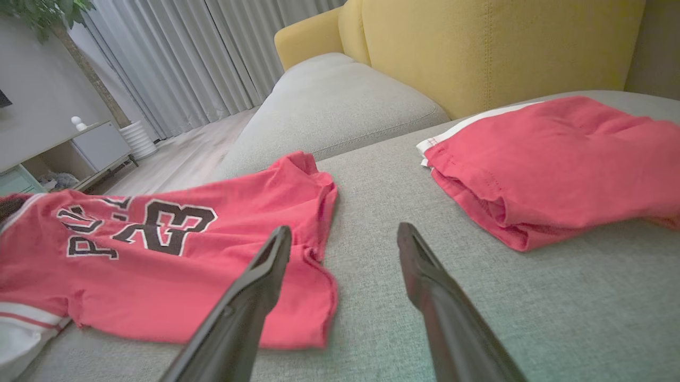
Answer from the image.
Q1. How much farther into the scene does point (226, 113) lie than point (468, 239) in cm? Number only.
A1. 330.4

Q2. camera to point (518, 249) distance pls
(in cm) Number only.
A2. 15.9

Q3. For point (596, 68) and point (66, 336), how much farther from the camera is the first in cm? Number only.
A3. 21.3

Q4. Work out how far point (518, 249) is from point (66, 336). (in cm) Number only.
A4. 37.0

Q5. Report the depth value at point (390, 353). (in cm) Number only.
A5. 13.7

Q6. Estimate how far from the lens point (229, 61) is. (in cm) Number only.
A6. 315.8

